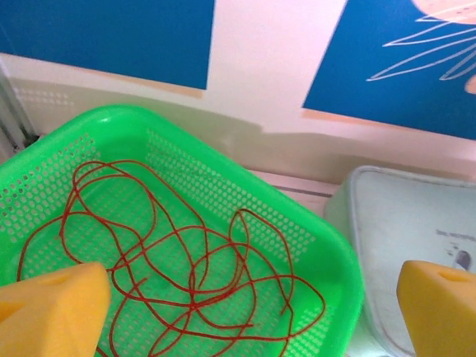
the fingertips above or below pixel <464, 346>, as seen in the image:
above
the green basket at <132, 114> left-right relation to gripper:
left
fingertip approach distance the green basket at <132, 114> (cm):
31
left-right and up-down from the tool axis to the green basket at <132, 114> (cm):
left: 15; down: 5
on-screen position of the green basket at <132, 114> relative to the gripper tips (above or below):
above
